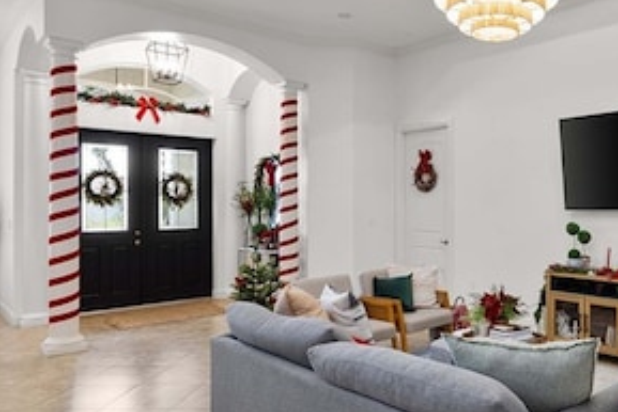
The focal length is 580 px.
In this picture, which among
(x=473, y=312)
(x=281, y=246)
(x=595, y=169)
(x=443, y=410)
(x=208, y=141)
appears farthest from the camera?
(x=208, y=141)

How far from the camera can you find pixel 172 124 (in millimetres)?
8307

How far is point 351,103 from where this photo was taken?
21.6 ft

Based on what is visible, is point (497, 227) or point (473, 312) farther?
point (497, 227)

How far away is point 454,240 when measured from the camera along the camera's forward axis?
5.97 metres

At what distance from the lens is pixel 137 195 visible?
8.19m

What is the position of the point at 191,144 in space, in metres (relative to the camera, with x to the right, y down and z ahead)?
(-1.51, -0.86, 8.54)

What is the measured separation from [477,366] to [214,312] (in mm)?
5664

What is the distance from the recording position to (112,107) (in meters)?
7.82

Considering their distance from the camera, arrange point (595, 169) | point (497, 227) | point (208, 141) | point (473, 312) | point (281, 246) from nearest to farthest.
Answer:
point (473, 312)
point (595, 169)
point (497, 227)
point (281, 246)
point (208, 141)

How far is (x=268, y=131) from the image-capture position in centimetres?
834

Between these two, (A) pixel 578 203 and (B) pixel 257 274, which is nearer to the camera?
(A) pixel 578 203

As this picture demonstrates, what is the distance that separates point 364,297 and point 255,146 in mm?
4539

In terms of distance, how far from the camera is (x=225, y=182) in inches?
339

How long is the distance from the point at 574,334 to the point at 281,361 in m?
2.94

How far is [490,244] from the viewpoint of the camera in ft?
18.3

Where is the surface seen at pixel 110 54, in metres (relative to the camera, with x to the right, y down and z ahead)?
(-2.34, -1.89, 7.90)

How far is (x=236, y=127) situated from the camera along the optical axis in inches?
339

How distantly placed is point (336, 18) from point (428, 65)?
1243 mm

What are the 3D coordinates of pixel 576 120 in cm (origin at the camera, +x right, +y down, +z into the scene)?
(232, -75, 466)

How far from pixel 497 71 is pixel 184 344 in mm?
3973

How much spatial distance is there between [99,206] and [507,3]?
20.1 feet
